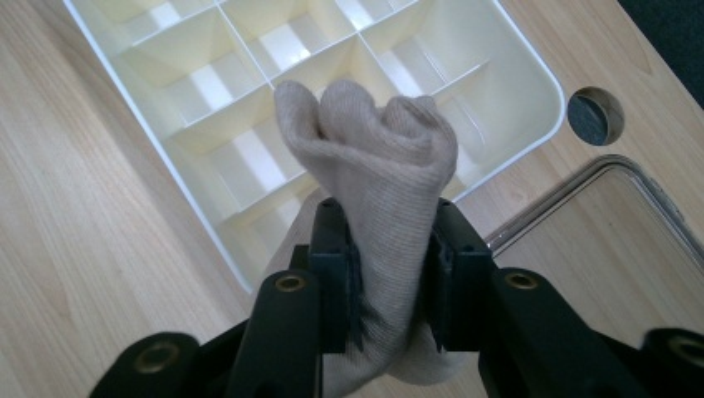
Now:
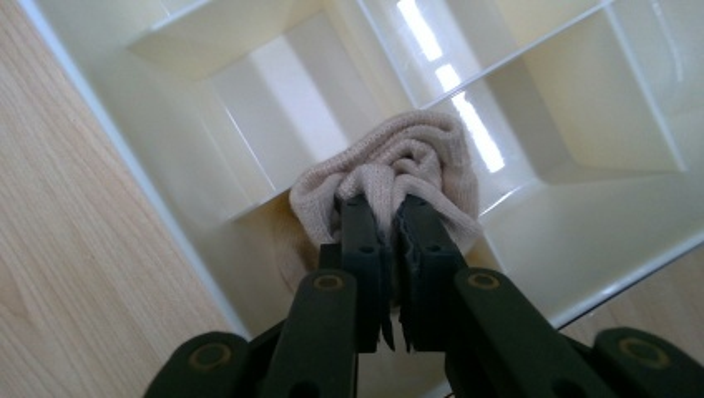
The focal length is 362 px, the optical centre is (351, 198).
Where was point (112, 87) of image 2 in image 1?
[170, 152]
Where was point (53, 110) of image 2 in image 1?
[105, 176]
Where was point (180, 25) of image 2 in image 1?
[198, 125]
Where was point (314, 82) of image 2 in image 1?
[271, 155]
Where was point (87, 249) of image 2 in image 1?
[117, 266]
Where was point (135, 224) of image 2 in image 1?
[152, 248]
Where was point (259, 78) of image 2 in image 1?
[238, 154]
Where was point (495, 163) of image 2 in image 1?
hidden
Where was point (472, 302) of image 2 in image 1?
on the gripper
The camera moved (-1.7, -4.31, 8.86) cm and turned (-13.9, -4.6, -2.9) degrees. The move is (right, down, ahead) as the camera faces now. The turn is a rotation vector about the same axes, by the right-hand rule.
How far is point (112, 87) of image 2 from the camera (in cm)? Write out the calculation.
In image 1: (170, 152)
Lens distortion: small
Corrected for the turn = (170, 152) rotated by (13.9, 4.6, 2.9) degrees = (200, 53)
Parallax in x = 200 - 112 = 88 px
Pixels from centre = 200 - 351 = -151 px
Depth = (focal length * move right - pixels from centre * move ahead) / parallax = (362 * (-1.7) - (-151) * 8.86) / 88 = (-615.4 - (-1337.86)) / 88 = 722.46 / 88 = 8.2 cm
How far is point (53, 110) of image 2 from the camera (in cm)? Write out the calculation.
In image 1: (105, 176)
Lens distortion: small
Corrected for the turn = (105, 176) rotated by (13.9, 4.6, 2.9) degrees = (138, 76)
Parallax in x = 138 - 53 = 85 px
Pixels from centre = 138 - 351 = -213 px
Depth = (focal length * move right - pixels from centre * move ahead) / parallax = (362 * (-1.7) - (-213) * 8.86) / 85 = (-615.4 - (-1887.18)) / 85 = 1271.78 / 85 = 15.0 cm
